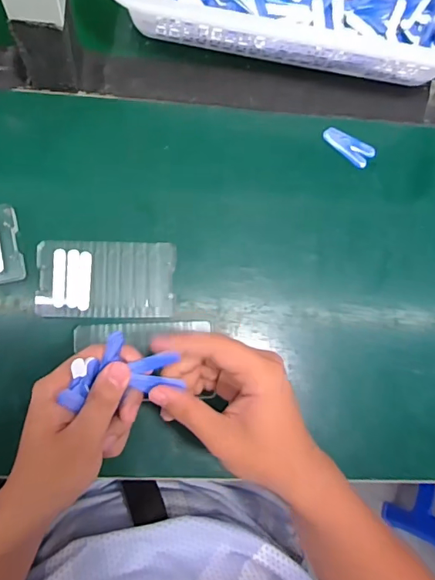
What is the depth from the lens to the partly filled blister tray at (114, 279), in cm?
41.5
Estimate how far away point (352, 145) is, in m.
0.454
